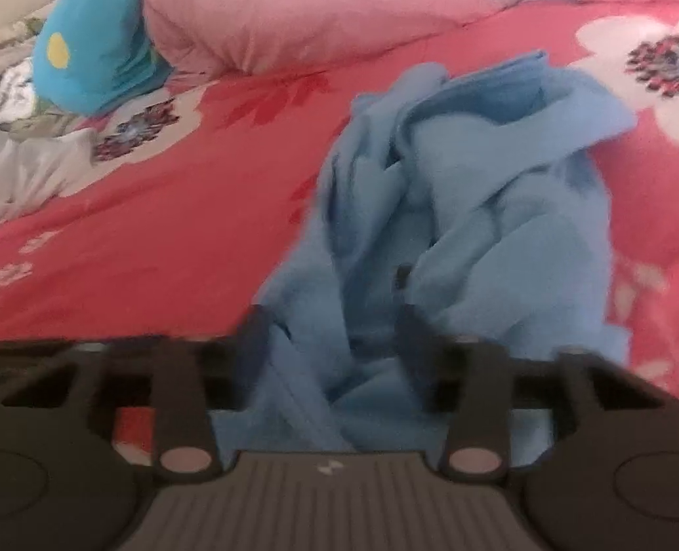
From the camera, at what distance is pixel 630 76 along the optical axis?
311mm

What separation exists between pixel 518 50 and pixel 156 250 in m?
0.356

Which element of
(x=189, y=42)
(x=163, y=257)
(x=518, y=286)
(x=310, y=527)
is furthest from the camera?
(x=189, y=42)

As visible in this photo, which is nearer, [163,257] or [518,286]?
[518,286]

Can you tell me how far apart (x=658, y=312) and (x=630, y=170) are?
0.110 meters

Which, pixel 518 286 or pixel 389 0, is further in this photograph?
pixel 389 0

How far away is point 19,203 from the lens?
47.1 centimetres

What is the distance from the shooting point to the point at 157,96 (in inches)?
24.33

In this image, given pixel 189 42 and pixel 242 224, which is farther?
pixel 189 42

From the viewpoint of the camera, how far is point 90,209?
1.395 feet

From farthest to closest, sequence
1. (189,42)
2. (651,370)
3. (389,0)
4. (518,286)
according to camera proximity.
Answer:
(189,42), (389,0), (651,370), (518,286)

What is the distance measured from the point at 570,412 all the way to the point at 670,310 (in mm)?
144

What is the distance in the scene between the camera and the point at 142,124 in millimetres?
562

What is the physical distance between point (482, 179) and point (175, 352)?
12.4cm

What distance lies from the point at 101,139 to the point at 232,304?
45.5cm

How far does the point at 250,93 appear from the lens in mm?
519

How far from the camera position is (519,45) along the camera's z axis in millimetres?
396

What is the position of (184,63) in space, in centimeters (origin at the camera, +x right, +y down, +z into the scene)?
(-20.7, -27.7, 58.1)

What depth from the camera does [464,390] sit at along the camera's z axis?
3.04 inches

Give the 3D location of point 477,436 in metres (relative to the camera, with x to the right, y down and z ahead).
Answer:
(0.019, 0.023, 0.065)

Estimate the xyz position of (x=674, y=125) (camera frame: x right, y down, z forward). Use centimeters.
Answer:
(22.2, -9.0, 25.6)

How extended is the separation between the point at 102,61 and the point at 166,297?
1.451 feet

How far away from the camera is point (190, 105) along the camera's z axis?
1.798ft
